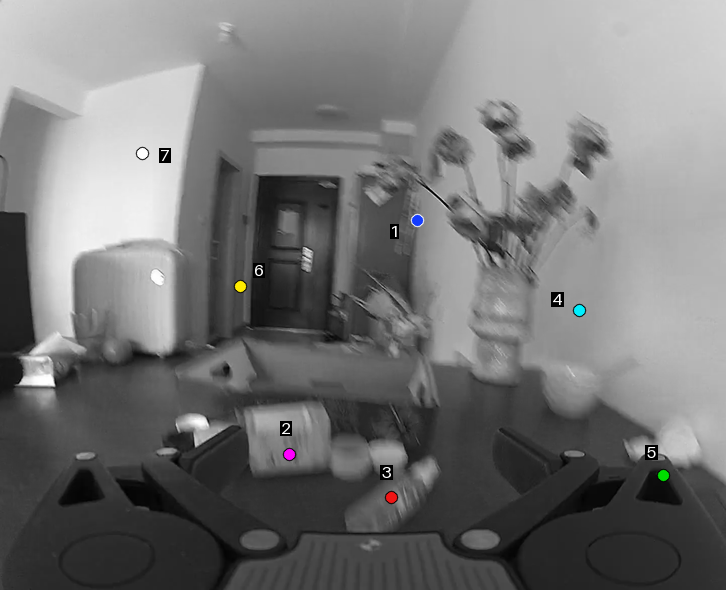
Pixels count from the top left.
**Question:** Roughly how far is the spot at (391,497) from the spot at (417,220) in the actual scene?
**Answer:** approx. 122.3 in

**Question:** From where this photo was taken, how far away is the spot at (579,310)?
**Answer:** approx. 29.9 in

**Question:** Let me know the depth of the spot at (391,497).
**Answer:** approx. 11.0 in

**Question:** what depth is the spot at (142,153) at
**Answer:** approx. 105.6 in

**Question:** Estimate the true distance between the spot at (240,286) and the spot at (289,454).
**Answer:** approx. 185.0 in

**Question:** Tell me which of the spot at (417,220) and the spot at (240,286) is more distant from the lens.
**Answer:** the spot at (240,286)

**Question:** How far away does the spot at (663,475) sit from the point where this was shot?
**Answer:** approx. 2.3 in

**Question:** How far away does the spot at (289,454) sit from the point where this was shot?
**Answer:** approx. 13.5 in

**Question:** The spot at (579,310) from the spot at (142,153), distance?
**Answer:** approx. 131.1 in

